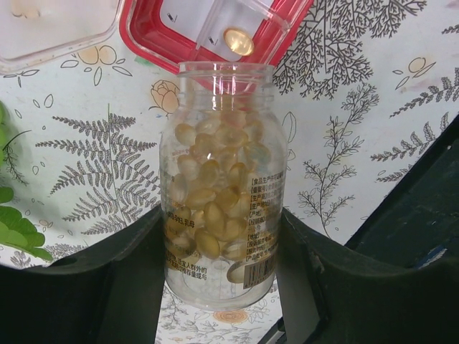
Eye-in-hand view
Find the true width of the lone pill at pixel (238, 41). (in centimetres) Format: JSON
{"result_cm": 1.0}
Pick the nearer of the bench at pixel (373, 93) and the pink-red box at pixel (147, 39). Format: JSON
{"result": "pink-red box"}
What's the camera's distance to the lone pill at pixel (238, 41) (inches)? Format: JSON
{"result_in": 5.0}
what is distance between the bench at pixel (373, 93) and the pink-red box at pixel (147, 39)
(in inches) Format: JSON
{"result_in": 4.5}
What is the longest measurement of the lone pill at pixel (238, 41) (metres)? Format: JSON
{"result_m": 0.015}
